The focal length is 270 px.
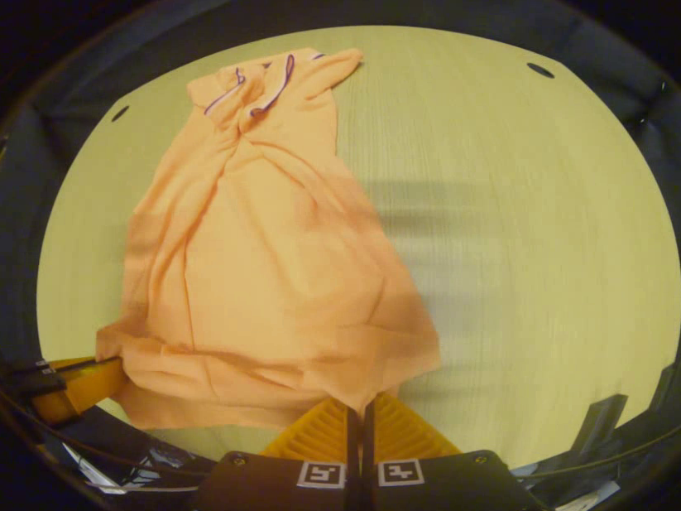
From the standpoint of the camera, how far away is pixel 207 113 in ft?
0.672

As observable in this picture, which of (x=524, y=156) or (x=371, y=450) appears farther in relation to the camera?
(x=524, y=156)

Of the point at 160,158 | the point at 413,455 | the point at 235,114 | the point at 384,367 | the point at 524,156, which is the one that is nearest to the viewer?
the point at 413,455

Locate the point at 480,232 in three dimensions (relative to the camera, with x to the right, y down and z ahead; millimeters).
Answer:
(103, -21, 177)

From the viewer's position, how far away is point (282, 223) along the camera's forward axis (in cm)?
19.2

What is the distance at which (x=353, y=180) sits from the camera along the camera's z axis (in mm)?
198

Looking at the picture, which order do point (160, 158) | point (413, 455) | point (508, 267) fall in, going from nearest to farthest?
1. point (413, 455)
2. point (508, 267)
3. point (160, 158)

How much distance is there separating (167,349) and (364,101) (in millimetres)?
317

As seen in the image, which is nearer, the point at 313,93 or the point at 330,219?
the point at 330,219

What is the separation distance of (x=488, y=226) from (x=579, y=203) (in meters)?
0.120

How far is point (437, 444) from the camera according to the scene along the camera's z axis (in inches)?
2.88

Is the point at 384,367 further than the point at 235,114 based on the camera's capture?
No

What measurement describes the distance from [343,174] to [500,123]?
7.19 inches

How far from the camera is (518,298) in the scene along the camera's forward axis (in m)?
0.158

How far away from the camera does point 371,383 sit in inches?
5.27

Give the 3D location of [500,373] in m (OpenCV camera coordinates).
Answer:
(0.112, 0.092, 0.145)

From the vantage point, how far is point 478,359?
0.151 meters

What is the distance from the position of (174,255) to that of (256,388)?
0.456 ft

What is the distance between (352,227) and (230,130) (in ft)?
0.564

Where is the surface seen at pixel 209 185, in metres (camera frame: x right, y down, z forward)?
(-0.117, -0.072, 0.210)

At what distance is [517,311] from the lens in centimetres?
15.6

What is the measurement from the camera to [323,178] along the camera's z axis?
200mm

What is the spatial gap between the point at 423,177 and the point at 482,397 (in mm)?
194
